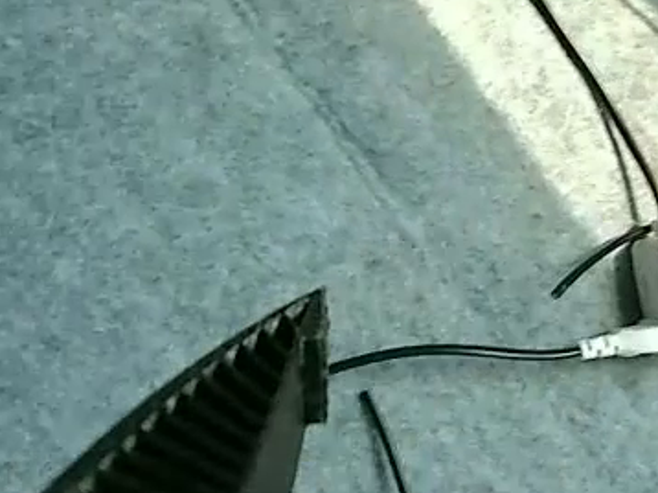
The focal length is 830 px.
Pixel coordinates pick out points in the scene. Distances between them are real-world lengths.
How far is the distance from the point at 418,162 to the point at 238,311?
0.300 ft

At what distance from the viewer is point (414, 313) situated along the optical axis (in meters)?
0.324

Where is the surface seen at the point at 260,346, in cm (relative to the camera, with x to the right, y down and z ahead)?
(-1.0, 1.4, 11.9)

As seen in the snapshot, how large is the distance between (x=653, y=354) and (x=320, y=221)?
14.1 cm

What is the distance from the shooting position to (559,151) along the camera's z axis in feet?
1.116

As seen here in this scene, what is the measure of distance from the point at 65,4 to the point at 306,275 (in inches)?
5.26

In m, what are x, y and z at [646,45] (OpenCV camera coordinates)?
(0.138, -0.088, 0.352)

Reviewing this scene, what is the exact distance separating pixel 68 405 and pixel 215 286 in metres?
0.065

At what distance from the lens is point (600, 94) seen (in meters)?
0.346

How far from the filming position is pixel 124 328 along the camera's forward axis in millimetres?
304

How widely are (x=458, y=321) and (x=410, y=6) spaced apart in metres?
0.128

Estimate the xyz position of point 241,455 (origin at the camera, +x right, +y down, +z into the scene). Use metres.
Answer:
(-0.010, 0.024, 0.099)

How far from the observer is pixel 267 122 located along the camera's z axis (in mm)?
318

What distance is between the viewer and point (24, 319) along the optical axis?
299 millimetres

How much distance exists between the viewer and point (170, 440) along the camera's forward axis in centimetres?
9.9

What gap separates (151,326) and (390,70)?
13.5 cm

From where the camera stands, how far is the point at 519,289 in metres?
0.332

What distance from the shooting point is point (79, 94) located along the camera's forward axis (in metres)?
0.307
